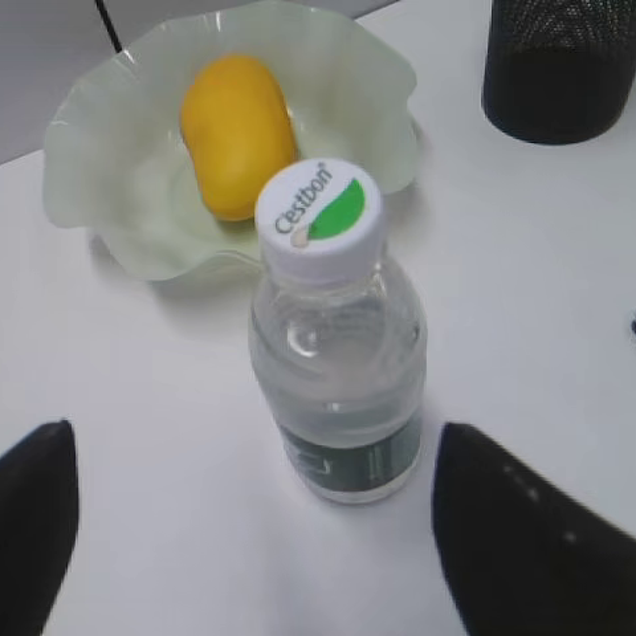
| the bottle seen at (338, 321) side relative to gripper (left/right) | right |
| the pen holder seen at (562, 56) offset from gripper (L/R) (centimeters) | right by 16 |
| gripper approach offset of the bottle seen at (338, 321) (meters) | 0.07 |
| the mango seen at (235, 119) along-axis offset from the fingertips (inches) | 11 |
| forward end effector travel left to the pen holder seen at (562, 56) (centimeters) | 26 |
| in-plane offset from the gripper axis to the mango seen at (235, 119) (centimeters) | left by 1, then up by 4 |
